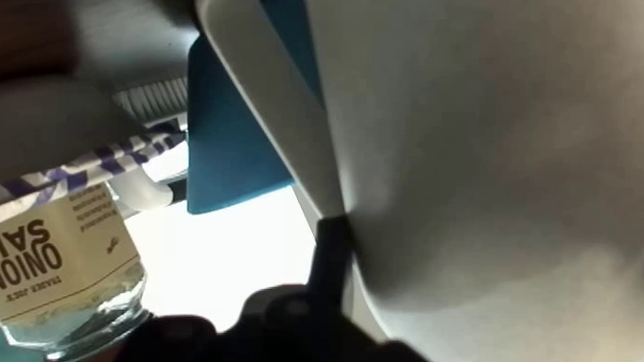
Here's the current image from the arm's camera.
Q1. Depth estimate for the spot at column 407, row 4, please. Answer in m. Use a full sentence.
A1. In this image, the depth of the spot at column 407, row 4 is roughly 0.099 m.

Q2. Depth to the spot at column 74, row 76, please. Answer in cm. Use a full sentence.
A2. In this image, the depth of the spot at column 74, row 76 is roughly 26.7 cm.

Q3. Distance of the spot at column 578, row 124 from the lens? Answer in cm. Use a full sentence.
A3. Along the camera's viewing axis, the spot at column 578, row 124 is 10.3 cm out.

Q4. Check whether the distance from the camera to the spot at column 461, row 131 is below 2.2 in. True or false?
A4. false

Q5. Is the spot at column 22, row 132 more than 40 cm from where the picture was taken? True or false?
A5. false

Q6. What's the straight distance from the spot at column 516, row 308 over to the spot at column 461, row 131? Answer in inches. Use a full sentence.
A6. As the crow flies, the spot at column 516, row 308 to the spot at column 461, row 131 is 1.6 in.

